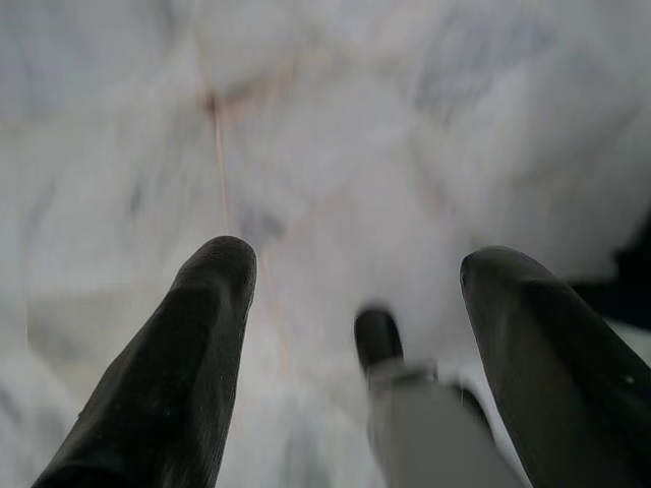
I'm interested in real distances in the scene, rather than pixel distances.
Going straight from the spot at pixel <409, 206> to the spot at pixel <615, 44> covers 53cm.
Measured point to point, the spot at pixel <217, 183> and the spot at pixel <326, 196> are 19cm apart.
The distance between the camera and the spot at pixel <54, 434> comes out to 66cm.
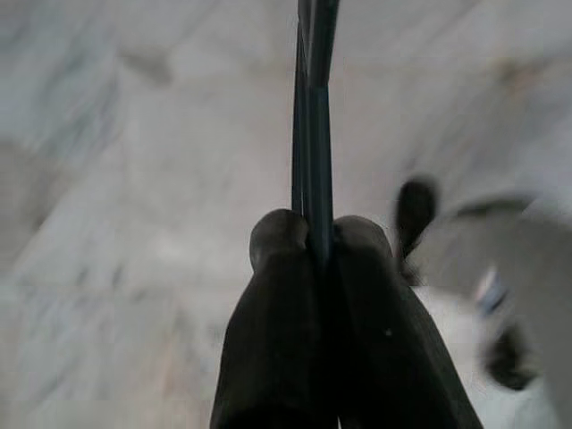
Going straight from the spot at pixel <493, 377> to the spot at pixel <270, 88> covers 62cm.
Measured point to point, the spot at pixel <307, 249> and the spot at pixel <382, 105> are 58cm apart.
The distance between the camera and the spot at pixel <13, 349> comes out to 77cm.
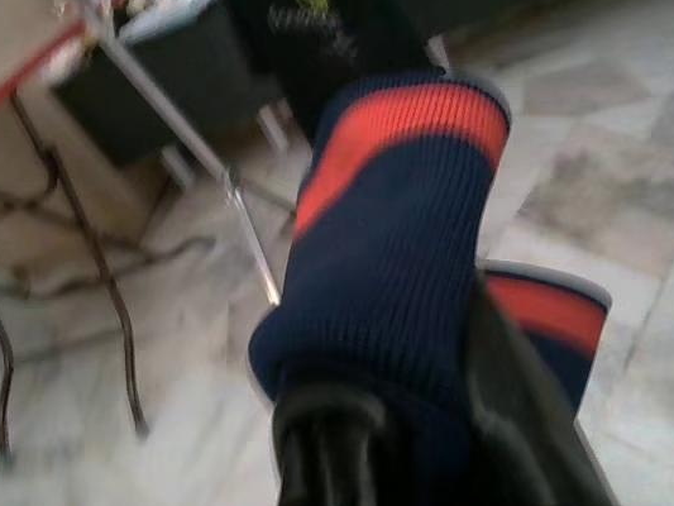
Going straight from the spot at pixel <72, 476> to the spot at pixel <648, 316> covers 118cm.
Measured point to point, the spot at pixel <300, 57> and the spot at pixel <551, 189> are 62cm apart.
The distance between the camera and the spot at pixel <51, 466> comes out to 116cm.
